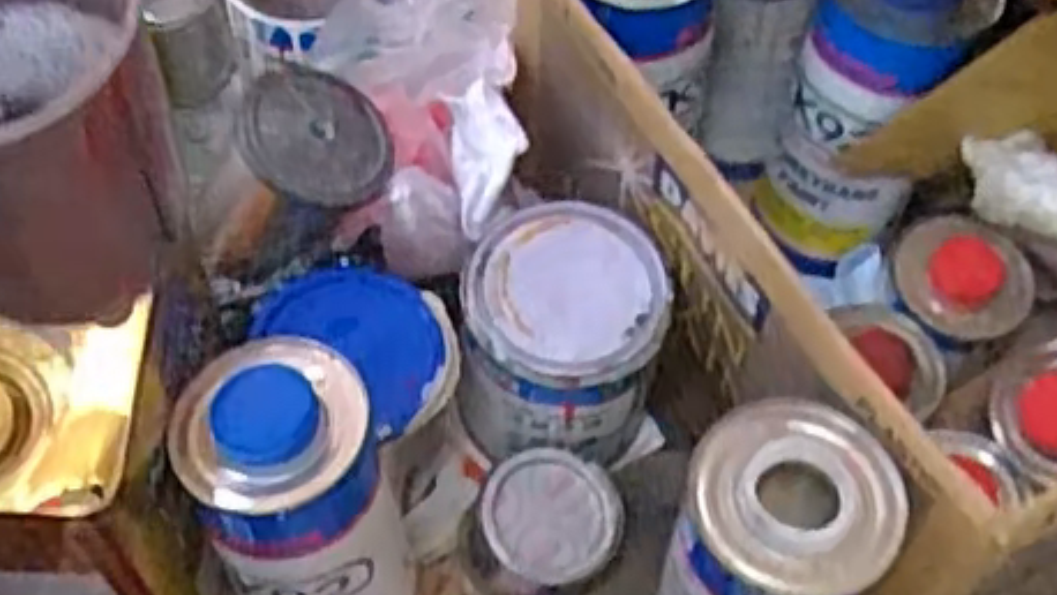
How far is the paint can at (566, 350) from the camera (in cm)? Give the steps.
Endpoints: (582, 200), (582, 459)
Real size ≈ 13.9 cm
Size in the image = 459 − 200 = 259 px
Focal length ≈ 1330 px
Depth = focal length × real size ÷ size in the image = 1330 × 13.9 ÷ 259 = 71.4 cm
